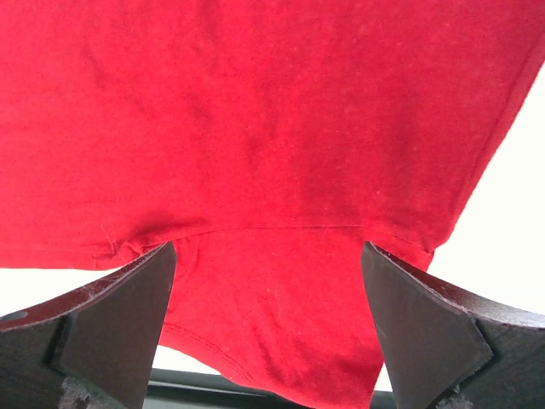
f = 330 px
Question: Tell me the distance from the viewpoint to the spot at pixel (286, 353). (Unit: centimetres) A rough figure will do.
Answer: 26 centimetres

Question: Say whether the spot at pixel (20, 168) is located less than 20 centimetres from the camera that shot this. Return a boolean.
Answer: false

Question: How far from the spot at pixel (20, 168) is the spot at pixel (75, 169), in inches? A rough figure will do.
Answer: 2 inches

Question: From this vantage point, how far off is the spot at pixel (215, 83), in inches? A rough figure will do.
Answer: 9 inches

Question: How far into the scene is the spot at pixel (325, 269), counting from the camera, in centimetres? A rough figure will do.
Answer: 24 centimetres

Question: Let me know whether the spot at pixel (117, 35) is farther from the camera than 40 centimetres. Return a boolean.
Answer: false

